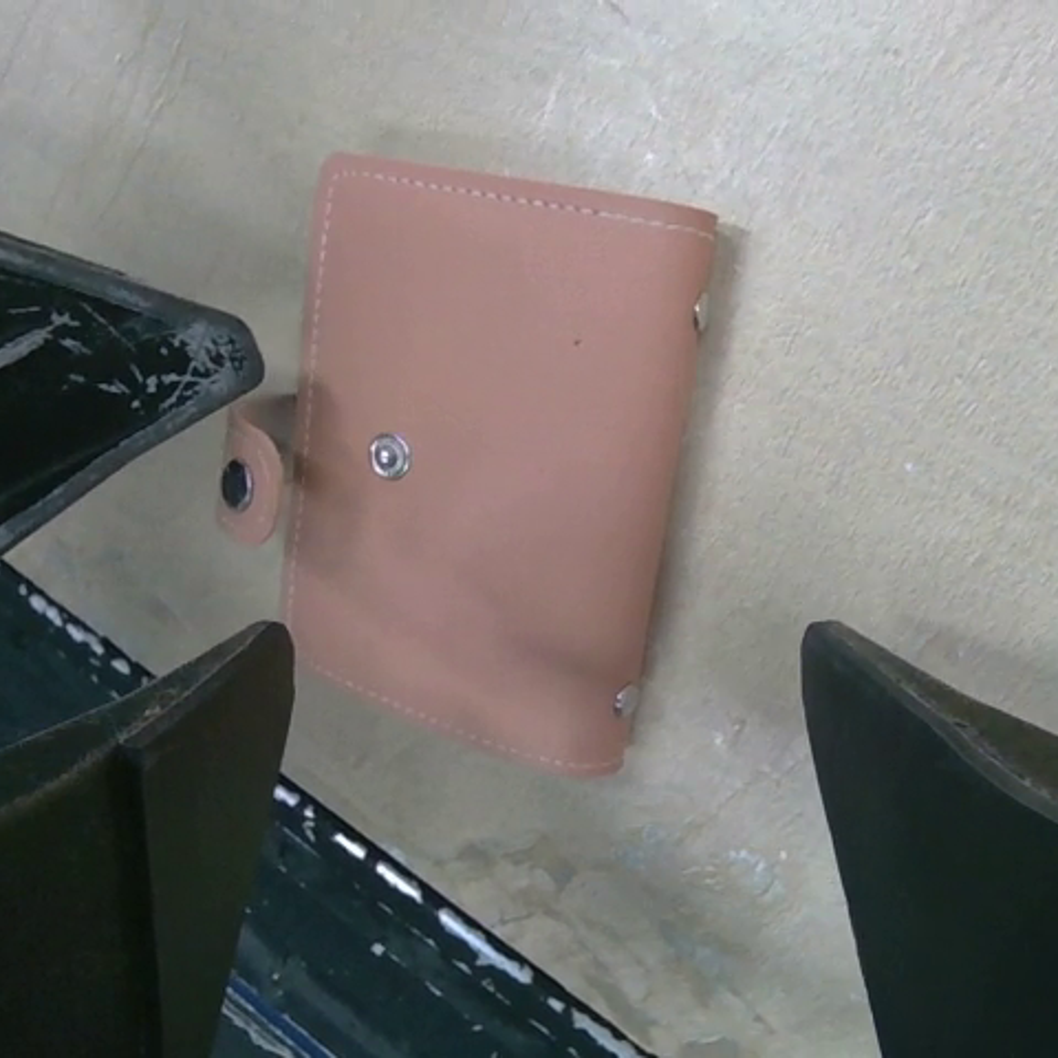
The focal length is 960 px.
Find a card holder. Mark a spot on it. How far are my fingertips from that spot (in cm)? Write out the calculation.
Where the fingertips would meet: pixel (545, 643), depth ≈ 15.0 cm
Card holder: pixel (501, 307), depth ≈ 16.7 cm
Forward = object depth - fingertip depth = 16.7 - 15.0 = 1.7 cm
Right of the fingertips ≈ -0.8 cm
Down from the fingertips ≈ -5.7 cm
Total distance = √(forward² + right² + down²) = √(1.7² + (-0.8)² + (-5.7)²) = 6.0 cm
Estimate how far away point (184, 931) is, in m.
0.107
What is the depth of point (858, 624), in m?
0.171
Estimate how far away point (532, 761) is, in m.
0.186
